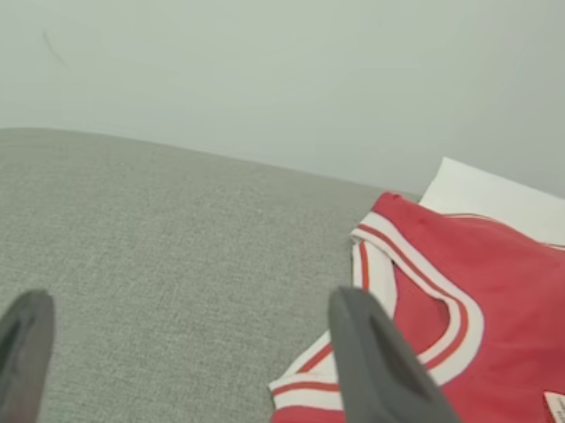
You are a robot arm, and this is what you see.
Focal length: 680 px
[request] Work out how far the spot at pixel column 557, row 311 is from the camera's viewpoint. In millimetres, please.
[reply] roughly 333 mm
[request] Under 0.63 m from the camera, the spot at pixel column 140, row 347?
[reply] yep
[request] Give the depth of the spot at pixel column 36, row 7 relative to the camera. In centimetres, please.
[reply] roughly 65.2 cm
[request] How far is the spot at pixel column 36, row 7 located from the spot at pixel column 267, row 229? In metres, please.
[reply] roughly 0.400 m
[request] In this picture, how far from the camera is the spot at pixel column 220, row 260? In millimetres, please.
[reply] roughly 361 mm
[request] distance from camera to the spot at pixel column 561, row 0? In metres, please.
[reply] roughly 0.616 m
